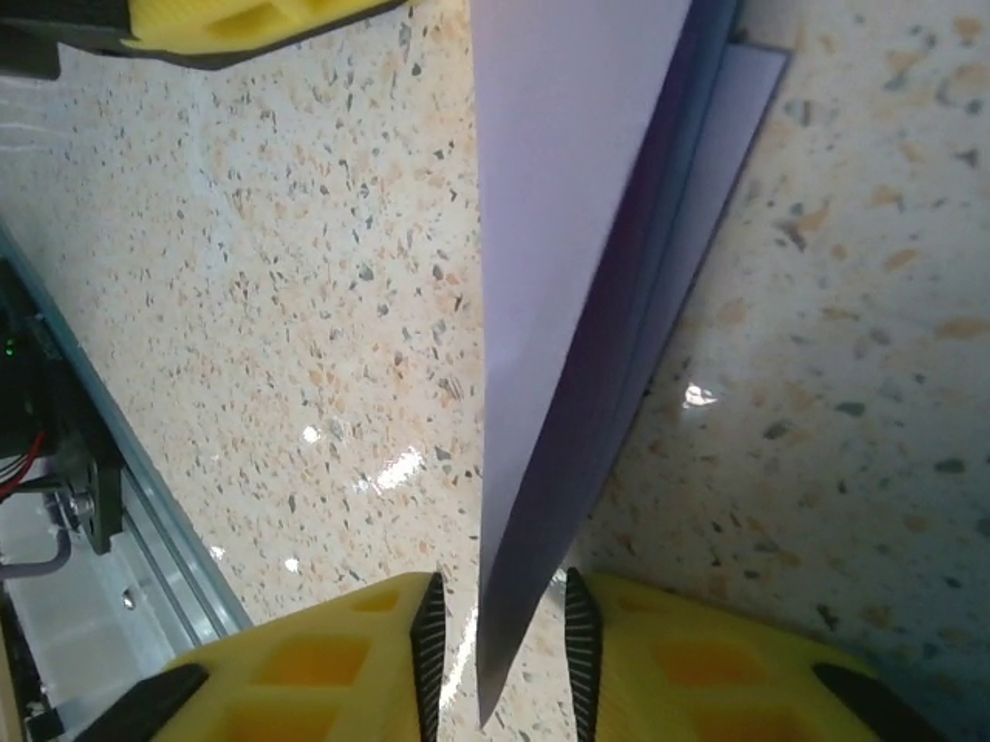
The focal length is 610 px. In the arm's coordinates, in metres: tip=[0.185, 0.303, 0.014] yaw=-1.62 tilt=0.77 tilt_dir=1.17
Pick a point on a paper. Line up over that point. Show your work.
Paper: pixel (613, 351)
Where the gripper would land: (506, 602)
Gap right in the picture ~ 0.017 m
Gap up in the picture ~ 0.041 m
Picture right, in the arm's axes = (cos(yaw), sin(yaw)) = (cos(-1.62), sin(-1.62)) = (-0.049, -0.999)
Picture up, in the arm's axes = (-sin(yaw), cos(yaw)) = (0.999, -0.049)
Move = gap right * picture right + gap up * picture up = 0.017 * (-0.049, -0.999) + 0.041 * (0.999, -0.049) = (0.040, -0.019) m
Target = tip + move = (0.185, 0.303) + (0.040, -0.019) = (0.225, 0.284) m
Distance to move = sqrt(0.040**2 + (-0.019)**2) = 0.044 m
Already lined up (within 0.02 m)? 0.044 >= 0.02, so no
